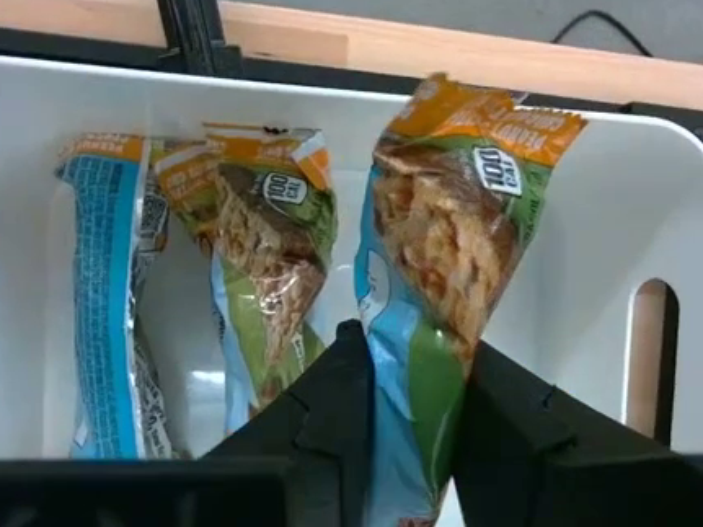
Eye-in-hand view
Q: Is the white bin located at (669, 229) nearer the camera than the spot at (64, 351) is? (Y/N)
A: Y
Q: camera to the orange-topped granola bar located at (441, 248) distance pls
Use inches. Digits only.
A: 3.1
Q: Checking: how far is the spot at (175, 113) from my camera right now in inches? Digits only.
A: 5.1
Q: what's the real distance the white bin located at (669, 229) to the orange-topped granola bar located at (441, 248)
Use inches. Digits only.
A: 4.0
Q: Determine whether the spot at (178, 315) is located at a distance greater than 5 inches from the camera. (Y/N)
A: Y
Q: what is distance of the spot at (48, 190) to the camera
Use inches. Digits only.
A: 6.9
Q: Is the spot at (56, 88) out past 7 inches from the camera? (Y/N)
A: N
